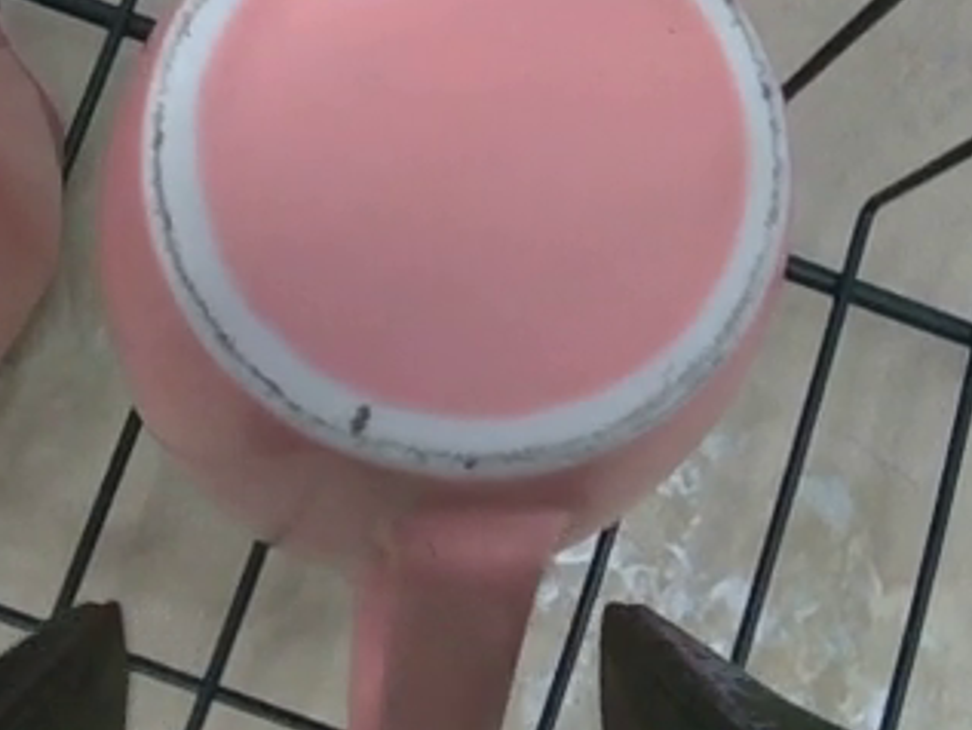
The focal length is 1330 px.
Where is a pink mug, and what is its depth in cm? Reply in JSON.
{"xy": [443, 219], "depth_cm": 11.2}
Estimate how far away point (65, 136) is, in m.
0.234
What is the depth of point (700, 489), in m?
0.242
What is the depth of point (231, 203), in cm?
11.3
